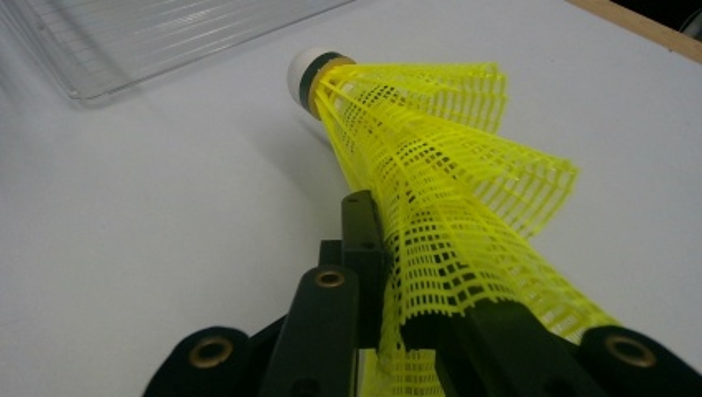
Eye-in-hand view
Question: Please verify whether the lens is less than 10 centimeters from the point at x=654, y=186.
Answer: no

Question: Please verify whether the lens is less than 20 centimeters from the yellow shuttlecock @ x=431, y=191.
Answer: yes

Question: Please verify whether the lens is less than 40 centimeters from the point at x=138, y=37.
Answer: yes

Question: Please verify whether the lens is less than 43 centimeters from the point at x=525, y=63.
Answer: yes

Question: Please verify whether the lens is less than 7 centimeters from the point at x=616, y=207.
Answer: no

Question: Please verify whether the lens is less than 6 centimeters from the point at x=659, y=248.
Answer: no

